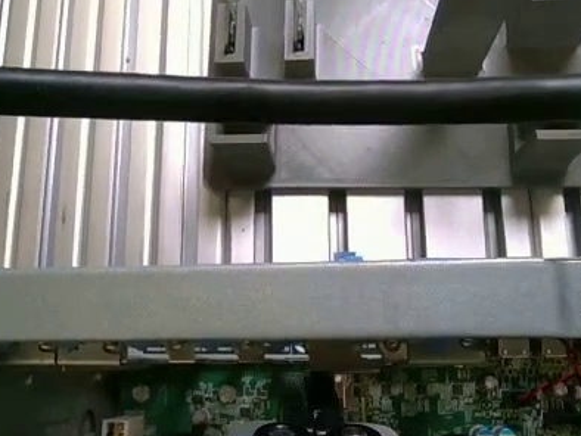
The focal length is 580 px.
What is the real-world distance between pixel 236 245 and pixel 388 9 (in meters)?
0.15

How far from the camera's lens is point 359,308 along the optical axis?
12.3 cm

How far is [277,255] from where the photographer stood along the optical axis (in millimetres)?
302

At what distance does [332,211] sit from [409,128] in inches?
2.33

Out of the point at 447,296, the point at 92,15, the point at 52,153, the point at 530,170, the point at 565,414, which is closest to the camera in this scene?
the point at 447,296

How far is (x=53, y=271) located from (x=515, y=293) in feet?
0.33

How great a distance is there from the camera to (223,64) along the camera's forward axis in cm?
30.2

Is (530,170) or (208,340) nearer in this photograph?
(208,340)

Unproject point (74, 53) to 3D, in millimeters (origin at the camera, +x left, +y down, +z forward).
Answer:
(128, -97, 340)

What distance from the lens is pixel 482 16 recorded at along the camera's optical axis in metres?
0.27

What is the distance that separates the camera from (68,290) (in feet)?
0.41

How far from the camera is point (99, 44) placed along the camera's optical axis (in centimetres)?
34.0

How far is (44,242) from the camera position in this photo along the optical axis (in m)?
0.31

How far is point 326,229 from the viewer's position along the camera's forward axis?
30.5cm

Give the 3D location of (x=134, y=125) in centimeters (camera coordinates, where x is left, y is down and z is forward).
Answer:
(8.8, -5.2, 32.7)

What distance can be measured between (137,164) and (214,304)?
213 mm

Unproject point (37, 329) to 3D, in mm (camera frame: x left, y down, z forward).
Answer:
(56, 25, 125)

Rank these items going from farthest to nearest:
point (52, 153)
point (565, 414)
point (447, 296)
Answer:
point (52, 153) → point (565, 414) → point (447, 296)

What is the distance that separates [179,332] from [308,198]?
19.2 centimetres

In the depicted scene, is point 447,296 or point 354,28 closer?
point 447,296

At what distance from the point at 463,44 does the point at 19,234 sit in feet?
0.83

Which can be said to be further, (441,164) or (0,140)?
(0,140)

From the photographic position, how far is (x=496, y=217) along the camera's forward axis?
0.994 ft
